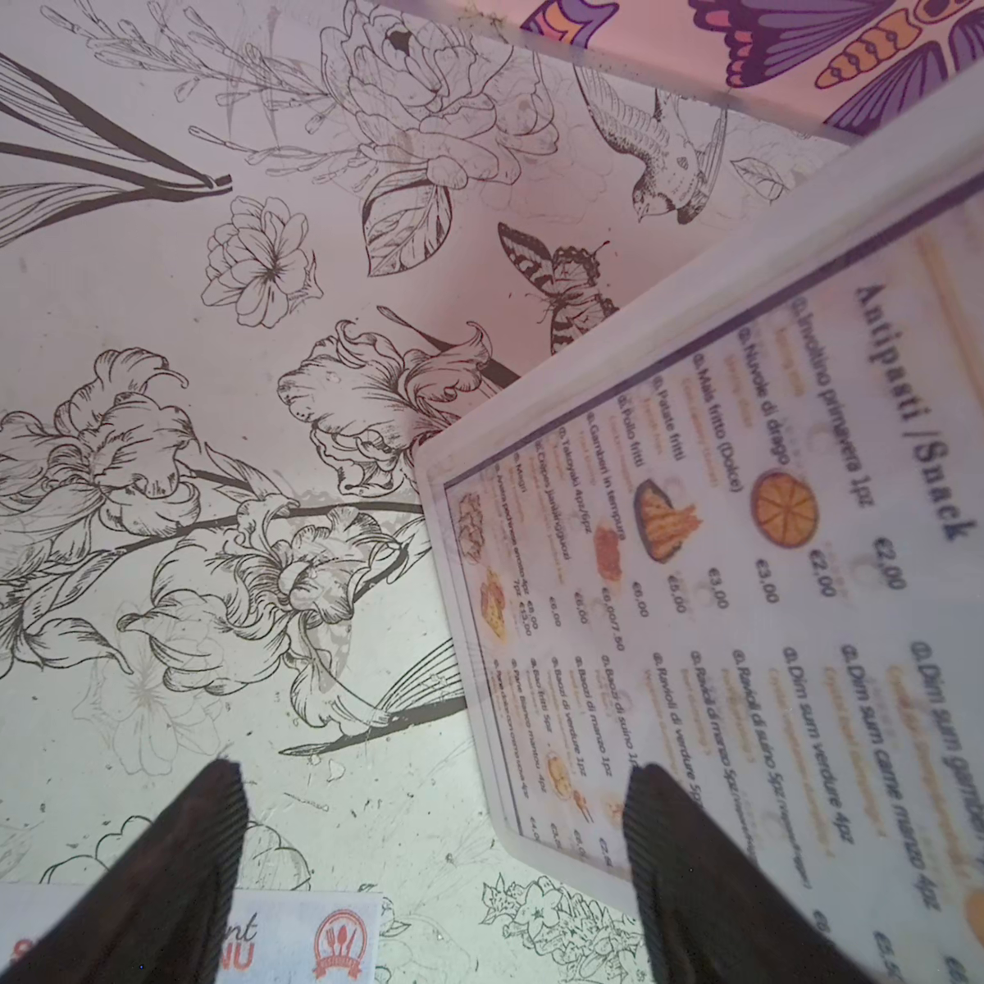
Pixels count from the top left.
The left/right gap between the gripper fingers and the Dim Sum Inn menu located at column 840, row 571 measures 8.5 cm right.
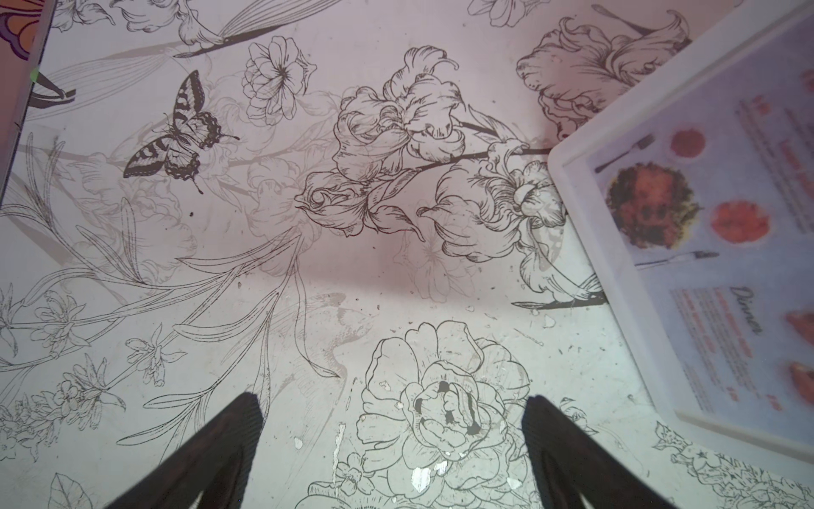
The left/right gap between the gripper fingers and the Dim Sum menu located at column 705, row 179 measures 12.6 cm right.
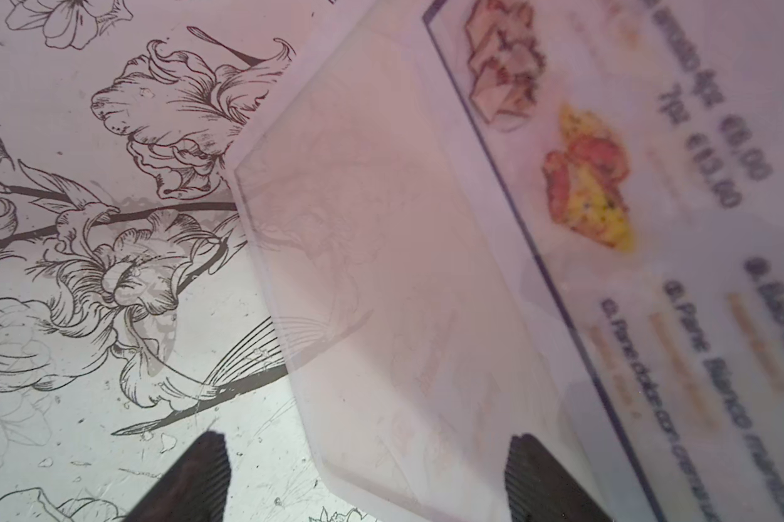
The left/right gap between the gripper fingers and the Dim Sum Inn menu located at column 664, row 87 measures 4.7 cm right.
